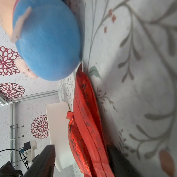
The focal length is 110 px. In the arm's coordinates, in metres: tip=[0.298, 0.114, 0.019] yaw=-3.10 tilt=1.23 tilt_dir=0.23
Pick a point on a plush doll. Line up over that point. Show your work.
Plush doll: pixel (46, 43)
Where the gripper would land: (95, 147)
Gap right in the image ≈ -0.060 m
Gap up in the image ≈ 0.070 m
Image right, in the arm's axes = (cos(yaw), sin(yaw)) = (cos(-3.10), sin(-3.10)) = (-0.999, -0.042)
Image up, in the arm's axes = (-sin(yaw), cos(yaw)) = (0.042, -0.999)
Move = gap right · image right + gap up · image up = -0.060 · (-0.999, -0.042) + 0.070 · (0.042, -0.999) = (0.063, -0.067) m
Target = tip + move = (0.298, 0.114) + (0.063, -0.067) = (0.361, 0.047) m
Length of the move = √(0.063² + (-0.067)²) = 0.092 m
Lined up before moving (within 0.02 m)? 0.092 ≥ 0.02, so no
